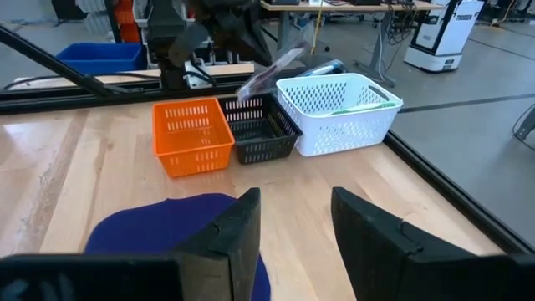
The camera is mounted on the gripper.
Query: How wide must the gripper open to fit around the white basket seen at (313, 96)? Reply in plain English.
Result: roughly 19.0 cm
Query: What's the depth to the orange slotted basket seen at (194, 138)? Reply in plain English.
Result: It's roughly 49.1 cm from the lens.
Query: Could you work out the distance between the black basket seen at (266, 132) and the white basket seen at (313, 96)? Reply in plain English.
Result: About 12.4 cm.
